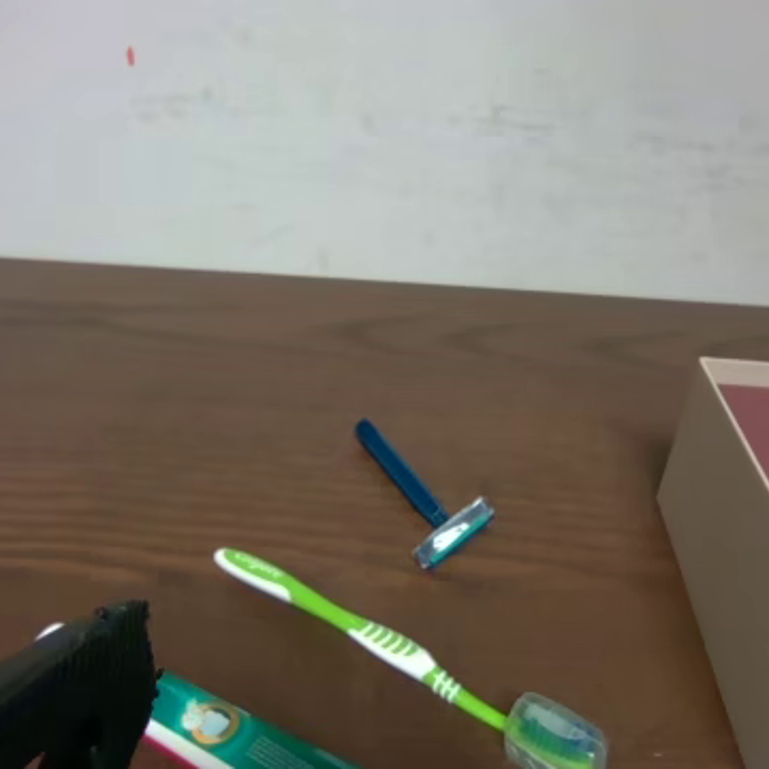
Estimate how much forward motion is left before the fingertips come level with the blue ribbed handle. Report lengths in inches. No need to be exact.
~10 inches
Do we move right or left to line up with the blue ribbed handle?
left
